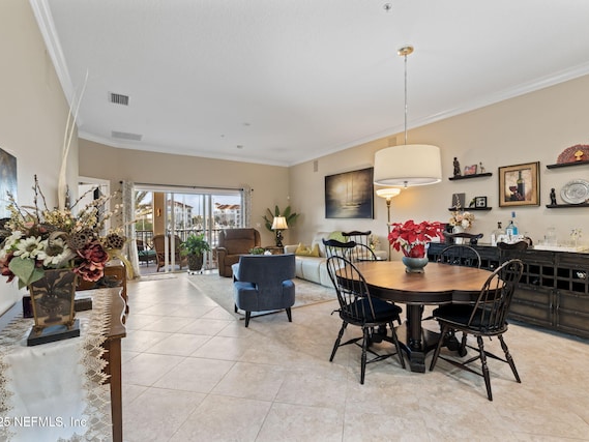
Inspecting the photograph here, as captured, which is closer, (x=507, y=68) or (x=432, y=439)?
(x=432, y=439)

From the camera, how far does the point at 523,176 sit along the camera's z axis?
146 inches

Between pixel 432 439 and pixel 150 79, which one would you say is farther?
pixel 150 79

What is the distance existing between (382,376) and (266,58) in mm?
3231

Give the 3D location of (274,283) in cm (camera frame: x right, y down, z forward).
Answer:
(-23, 75, 358)

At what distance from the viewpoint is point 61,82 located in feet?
11.2

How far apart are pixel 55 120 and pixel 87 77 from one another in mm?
725

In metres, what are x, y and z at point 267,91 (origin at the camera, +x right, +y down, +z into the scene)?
(-0.35, -1.71, 3.93)

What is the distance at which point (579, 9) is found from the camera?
7.67ft

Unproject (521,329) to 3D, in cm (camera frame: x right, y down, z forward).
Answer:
(261, 125, 332)

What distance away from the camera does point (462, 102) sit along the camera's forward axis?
167 inches

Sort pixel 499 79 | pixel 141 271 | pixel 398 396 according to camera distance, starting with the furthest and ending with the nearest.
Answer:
pixel 141 271 > pixel 499 79 > pixel 398 396

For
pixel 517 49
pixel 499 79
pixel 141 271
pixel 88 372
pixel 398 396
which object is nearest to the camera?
pixel 88 372

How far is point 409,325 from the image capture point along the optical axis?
105 inches

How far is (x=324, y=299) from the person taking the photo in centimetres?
470

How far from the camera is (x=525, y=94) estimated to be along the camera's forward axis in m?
3.67

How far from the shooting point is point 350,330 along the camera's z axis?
3.40m

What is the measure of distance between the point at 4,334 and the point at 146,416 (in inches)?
42.0

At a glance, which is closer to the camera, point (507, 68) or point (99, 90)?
point (507, 68)

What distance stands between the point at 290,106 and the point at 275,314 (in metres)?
3.02

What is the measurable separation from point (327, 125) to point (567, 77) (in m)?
3.27

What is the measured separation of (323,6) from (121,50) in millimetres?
2036

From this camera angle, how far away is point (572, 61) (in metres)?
3.11
